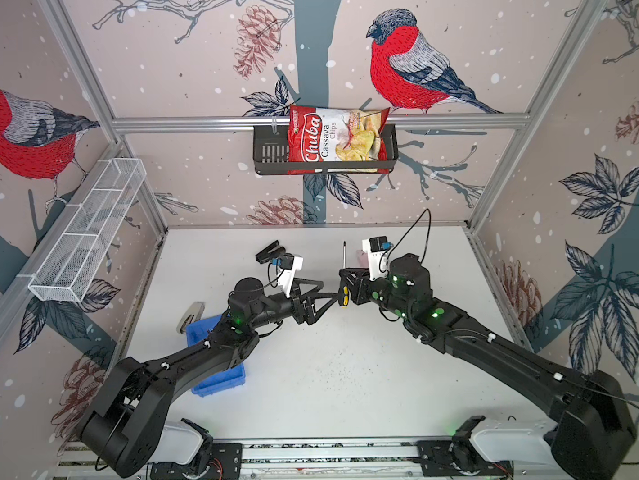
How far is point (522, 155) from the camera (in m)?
1.008
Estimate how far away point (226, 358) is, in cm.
59.7
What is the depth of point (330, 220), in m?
1.262
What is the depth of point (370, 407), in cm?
83.7
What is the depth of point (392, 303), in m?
0.650
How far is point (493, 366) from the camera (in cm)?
50.5
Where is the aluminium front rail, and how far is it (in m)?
(401, 462), 0.759 m
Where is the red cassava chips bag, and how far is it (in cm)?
(316, 134), 89.3 cm
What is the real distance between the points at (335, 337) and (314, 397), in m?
0.176
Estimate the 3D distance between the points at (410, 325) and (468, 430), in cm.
26.7
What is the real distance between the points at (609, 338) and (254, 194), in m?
1.040
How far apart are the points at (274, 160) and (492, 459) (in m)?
0.855
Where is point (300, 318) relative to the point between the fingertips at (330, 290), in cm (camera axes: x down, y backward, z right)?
5.4, 6.3, -6.7
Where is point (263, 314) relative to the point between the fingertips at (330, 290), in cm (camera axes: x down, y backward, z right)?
4.5, 6.6, -14.4
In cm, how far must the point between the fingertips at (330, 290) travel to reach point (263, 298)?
18.7
